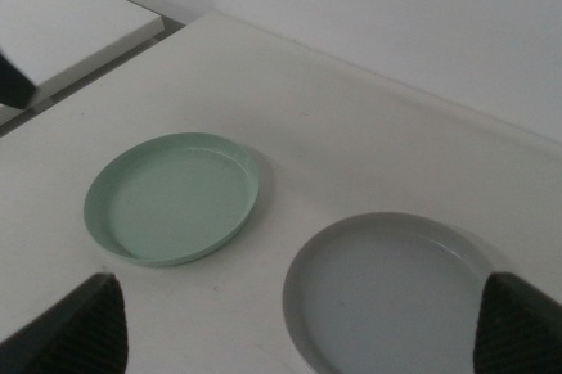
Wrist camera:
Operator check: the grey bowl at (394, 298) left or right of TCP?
right
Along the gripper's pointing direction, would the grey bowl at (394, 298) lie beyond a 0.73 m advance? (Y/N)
N
